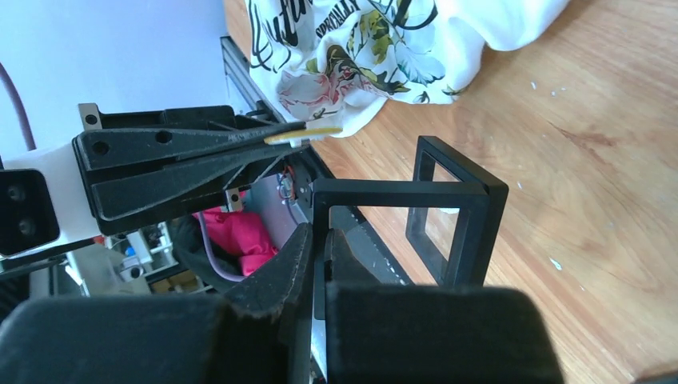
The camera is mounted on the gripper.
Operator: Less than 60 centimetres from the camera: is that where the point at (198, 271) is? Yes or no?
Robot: no
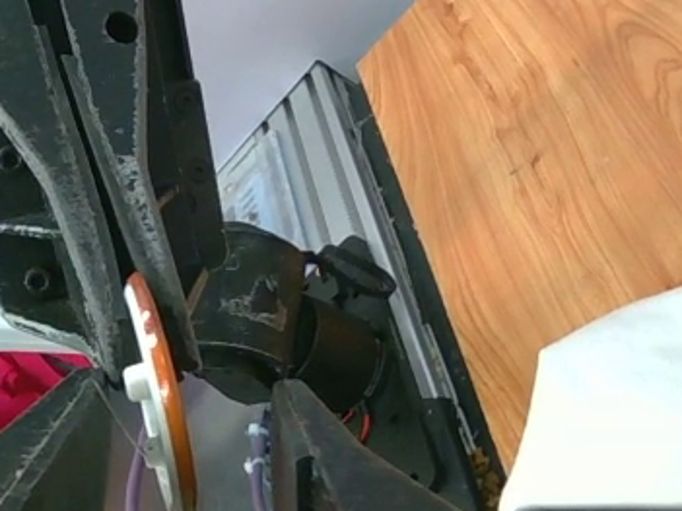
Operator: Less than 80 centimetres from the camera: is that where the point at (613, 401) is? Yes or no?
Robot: yes
